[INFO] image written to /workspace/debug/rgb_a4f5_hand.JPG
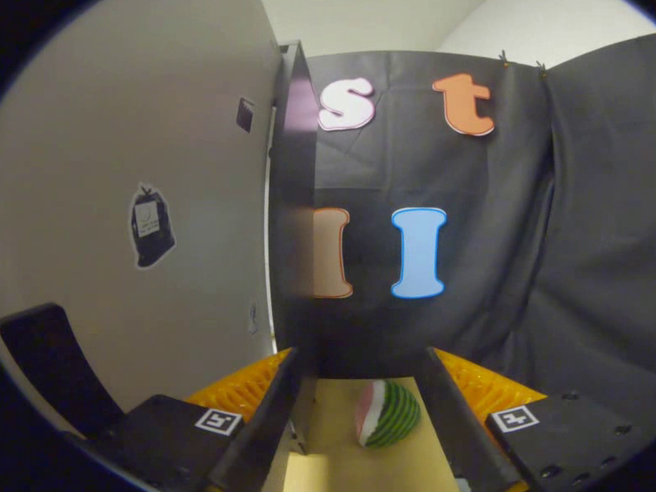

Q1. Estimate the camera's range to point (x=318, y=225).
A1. Approximately 31.9 inches

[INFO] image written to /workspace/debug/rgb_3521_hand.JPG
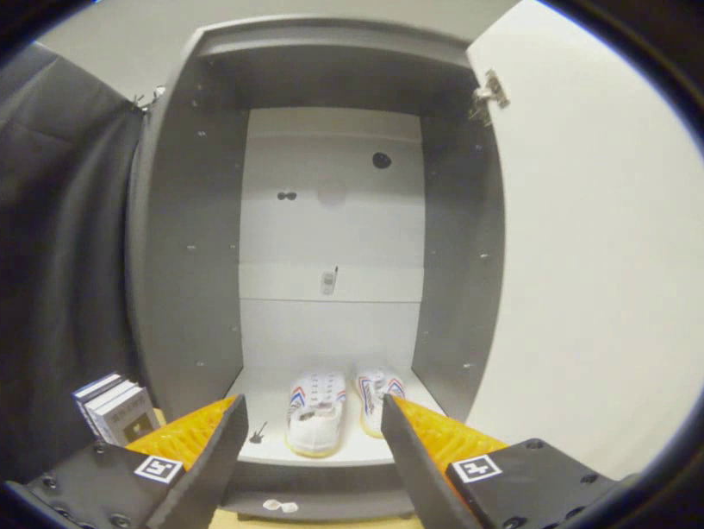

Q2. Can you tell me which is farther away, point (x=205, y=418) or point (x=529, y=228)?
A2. Point (x=529, y=228)

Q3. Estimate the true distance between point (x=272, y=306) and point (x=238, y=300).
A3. Approximately 2.7 inches

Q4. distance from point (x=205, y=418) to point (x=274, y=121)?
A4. Approximately 24.1 inches

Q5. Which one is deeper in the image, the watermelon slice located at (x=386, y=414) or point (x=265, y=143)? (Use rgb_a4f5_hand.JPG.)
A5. The watermelon slice located at (x=386, y=414)

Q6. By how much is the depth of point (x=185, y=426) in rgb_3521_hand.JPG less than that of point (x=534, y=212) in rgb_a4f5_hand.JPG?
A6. 22.9 inches

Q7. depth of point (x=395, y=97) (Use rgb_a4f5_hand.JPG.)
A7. Approximately 28.1 inches

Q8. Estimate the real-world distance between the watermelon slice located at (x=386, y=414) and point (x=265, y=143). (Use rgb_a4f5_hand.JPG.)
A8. Approximately 27.9 inches

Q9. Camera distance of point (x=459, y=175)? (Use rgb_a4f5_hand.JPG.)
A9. Approximately 28.5 inches

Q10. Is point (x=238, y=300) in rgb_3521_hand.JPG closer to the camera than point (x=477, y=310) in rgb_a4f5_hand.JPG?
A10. Yes

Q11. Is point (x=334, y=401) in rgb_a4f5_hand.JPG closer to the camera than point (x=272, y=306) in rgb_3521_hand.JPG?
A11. No

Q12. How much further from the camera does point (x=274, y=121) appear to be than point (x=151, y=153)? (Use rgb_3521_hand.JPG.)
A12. Approximately 11.6 inches

